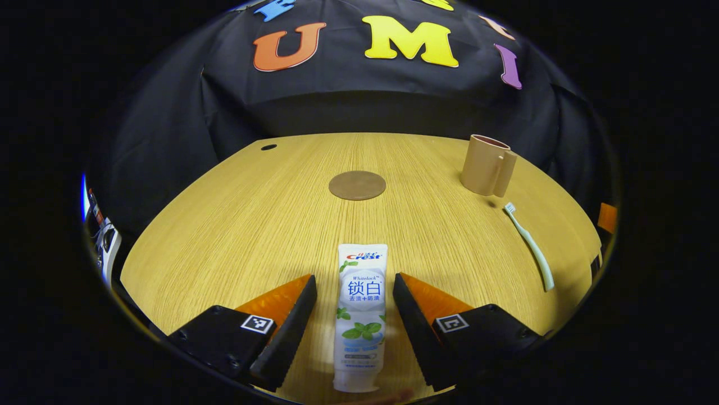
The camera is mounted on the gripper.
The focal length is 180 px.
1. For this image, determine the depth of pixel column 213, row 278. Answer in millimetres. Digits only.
124
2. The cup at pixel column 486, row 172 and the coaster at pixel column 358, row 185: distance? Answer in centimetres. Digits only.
19.5
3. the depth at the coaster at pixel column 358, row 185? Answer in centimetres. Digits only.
26.1
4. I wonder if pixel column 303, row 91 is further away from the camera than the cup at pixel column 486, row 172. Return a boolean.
True
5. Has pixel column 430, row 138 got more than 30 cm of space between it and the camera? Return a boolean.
True
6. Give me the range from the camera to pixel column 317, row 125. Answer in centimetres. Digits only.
54.1
